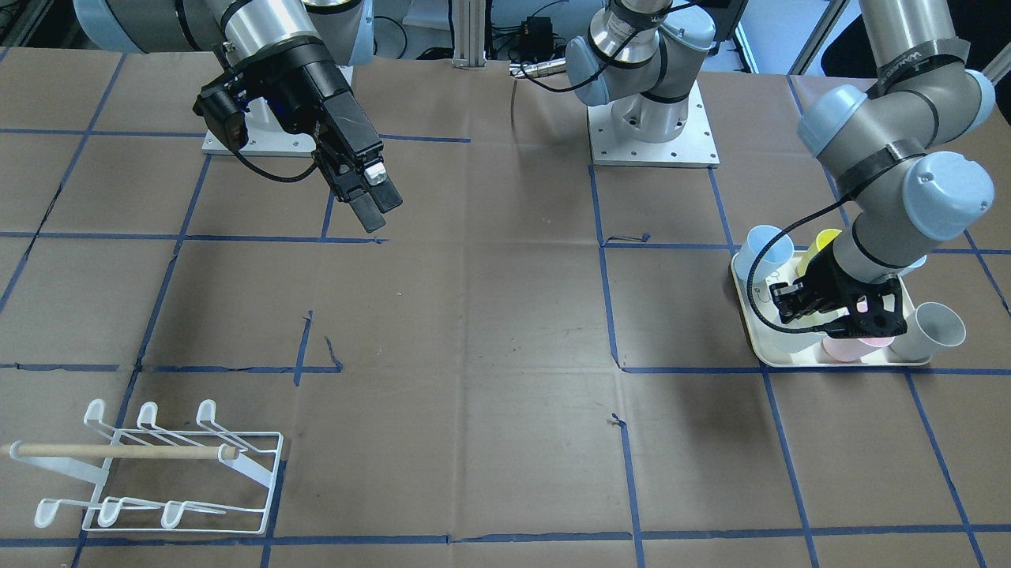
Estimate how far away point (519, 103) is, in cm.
113.5
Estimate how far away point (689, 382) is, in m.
0.864
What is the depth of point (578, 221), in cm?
100.6
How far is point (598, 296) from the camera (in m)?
0.934
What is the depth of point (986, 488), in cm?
80.1
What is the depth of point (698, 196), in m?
1.047
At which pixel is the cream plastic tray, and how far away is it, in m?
(887, 360), 0.893 m
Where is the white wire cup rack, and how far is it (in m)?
(206, 479), 0.762 m
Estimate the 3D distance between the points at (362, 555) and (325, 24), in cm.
80.9
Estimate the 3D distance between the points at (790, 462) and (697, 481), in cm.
14.6
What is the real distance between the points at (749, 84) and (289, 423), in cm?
114.8
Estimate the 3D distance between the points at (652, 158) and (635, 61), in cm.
24.6
